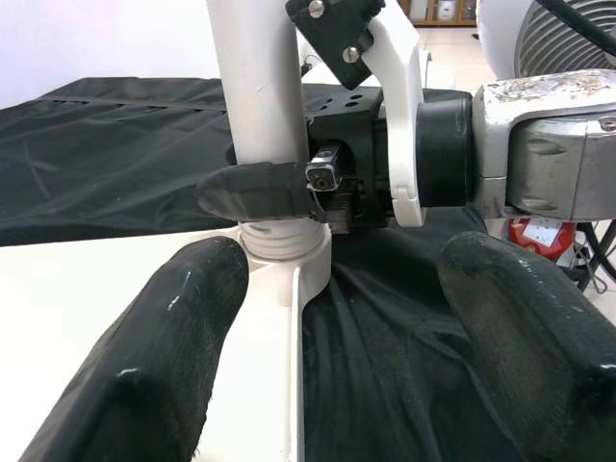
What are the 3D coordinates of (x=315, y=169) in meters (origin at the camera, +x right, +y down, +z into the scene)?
(0.000, -0.024, 0.156)

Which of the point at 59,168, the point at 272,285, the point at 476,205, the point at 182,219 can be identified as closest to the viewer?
the point at 476,205

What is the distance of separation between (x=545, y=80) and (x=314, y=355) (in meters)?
0.162

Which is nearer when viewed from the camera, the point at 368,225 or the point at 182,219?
the point at 368,225

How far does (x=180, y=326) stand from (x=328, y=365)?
0.149 metres

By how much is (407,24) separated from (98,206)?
10.96 inches

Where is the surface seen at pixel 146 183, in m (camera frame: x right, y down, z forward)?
(-0.151, -0.042, 0.345)

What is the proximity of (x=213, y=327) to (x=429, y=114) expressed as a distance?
12.1cm

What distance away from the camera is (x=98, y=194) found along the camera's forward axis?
0.332 meters

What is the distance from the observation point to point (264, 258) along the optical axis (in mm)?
225

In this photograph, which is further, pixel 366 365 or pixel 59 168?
pixel 59 168

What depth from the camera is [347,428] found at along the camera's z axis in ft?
0.567

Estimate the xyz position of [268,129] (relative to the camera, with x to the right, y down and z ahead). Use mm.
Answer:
(-23, -49, 188)

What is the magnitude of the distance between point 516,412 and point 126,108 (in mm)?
571

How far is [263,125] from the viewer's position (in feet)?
0.615

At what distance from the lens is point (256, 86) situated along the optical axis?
0.589 feet

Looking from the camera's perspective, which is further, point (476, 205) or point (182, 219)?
point (182, 219)

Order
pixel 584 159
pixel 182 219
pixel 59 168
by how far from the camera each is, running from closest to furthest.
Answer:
pixel 584 159
pixel 182 219
pixel 59 168

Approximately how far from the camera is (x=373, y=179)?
0.167 metres

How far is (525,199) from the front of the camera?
0.146 metres

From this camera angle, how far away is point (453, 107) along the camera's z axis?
0.153 meters

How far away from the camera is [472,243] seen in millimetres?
85

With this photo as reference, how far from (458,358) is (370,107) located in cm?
12.7
